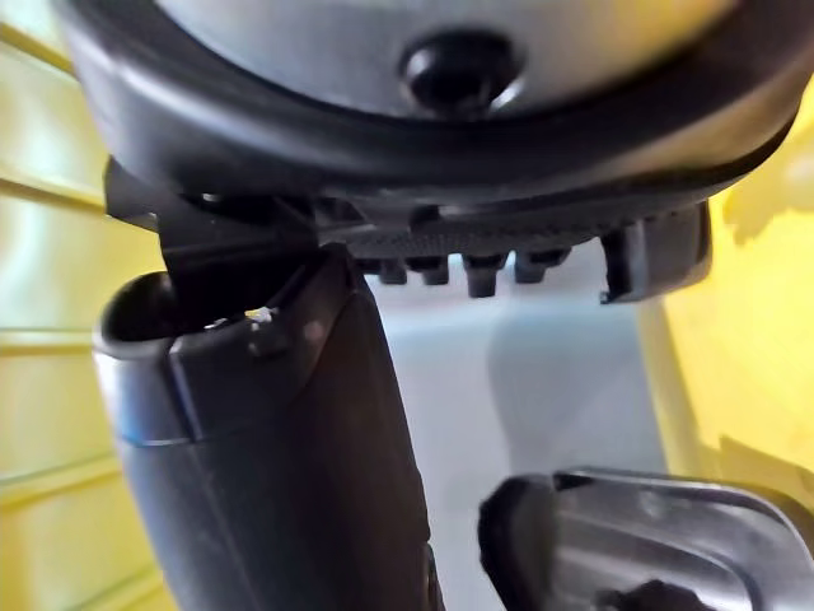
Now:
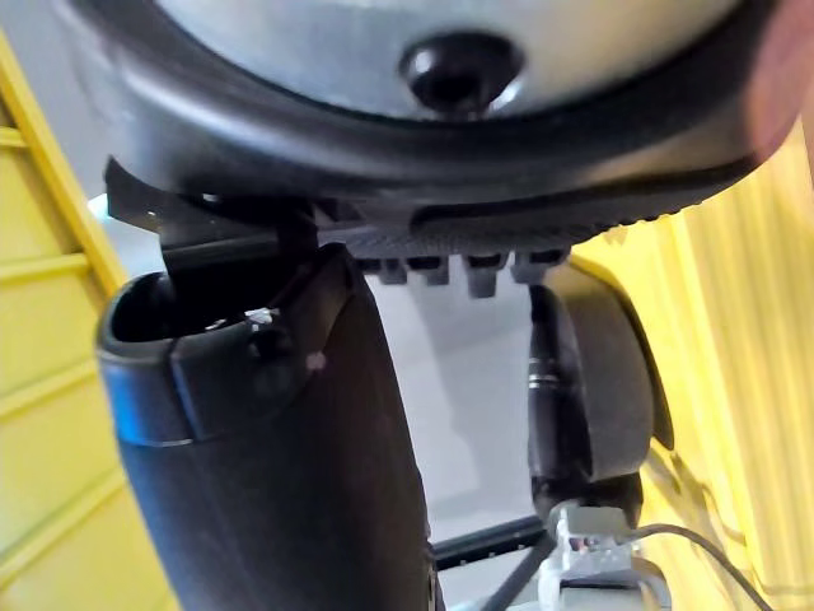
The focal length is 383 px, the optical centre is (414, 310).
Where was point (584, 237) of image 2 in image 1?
on the gripper
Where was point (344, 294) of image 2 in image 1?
on the gripper
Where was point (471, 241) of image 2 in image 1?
on the gripper
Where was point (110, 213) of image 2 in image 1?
on the gripper
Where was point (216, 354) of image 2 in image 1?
on the gripper
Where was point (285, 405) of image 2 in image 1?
on the gripper
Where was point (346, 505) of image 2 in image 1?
on the gripper
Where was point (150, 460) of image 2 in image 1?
on the gripper
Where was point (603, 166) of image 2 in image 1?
on the gripper
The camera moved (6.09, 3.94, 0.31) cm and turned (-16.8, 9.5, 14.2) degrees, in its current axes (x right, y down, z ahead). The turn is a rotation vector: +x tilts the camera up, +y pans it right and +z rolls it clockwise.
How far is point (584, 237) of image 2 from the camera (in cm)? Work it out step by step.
Same point in image 1: it moves with the camera, so can't triangulate
Depth ≈ 7.3 cm
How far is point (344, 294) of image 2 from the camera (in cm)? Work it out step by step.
Same point in image 1: it moves with the camera, so can't triangulate
Depth ≈ 7.0 cm
